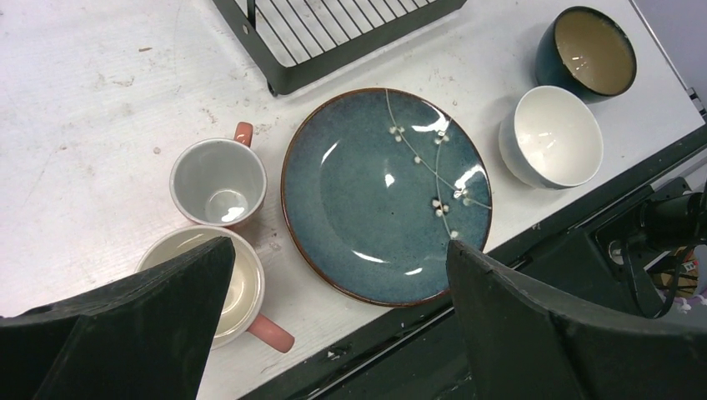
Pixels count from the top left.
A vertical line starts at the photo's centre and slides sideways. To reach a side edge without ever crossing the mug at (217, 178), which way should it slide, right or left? Right.
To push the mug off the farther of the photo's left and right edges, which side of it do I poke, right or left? Left.
